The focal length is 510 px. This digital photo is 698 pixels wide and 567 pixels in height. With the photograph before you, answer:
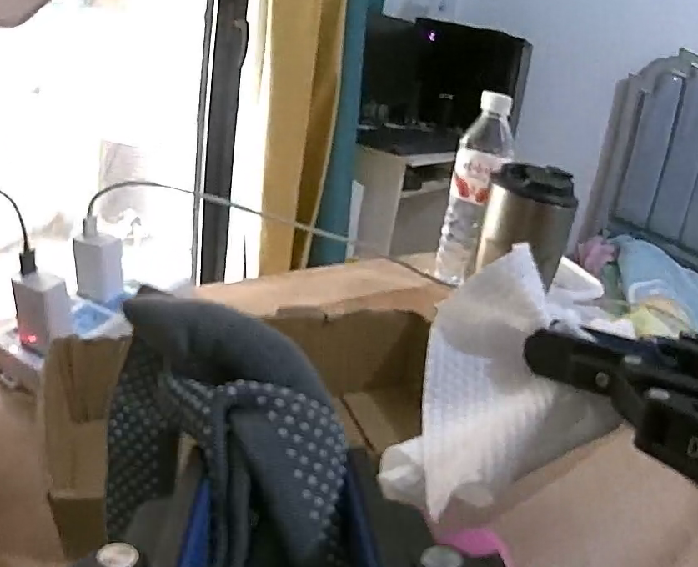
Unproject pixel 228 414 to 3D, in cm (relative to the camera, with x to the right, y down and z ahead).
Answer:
(-2.5, 2.8, 10.4)

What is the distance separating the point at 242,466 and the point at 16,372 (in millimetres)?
308

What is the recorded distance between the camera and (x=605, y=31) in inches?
68.64

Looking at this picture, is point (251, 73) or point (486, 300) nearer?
point (486, 300)

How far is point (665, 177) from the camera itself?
1.83 m

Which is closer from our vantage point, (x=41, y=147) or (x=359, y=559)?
(x=359, y=559)

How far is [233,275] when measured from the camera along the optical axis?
4.774 feet

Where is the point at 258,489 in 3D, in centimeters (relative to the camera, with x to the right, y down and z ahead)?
(-1.8, 4.2, 9.7)

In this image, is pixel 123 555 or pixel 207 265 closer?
pixel 123 555

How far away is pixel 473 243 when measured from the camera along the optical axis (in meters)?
0.55

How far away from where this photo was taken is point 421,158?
133.5 cm

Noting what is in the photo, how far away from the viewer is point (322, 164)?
3.668 feet

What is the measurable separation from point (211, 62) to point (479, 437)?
1.17 meters

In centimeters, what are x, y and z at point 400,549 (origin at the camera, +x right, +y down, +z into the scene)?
(1.0, 4.5, 8.0)

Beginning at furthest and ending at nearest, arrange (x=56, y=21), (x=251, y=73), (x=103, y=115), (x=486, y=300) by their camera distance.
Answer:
(x=103, y=115)
(x=56, y=21)
(x=251, y=73)
(x=486, y=300)

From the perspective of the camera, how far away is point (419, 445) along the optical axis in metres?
0.18

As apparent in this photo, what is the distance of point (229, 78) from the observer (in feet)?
3.84

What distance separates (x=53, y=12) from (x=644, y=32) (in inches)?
85.85

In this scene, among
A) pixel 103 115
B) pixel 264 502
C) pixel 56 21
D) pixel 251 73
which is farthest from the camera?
pixel 103 115

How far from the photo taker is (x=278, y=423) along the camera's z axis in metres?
0.10

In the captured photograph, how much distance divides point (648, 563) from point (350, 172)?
3.610 feet

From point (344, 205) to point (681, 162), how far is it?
1.54 m
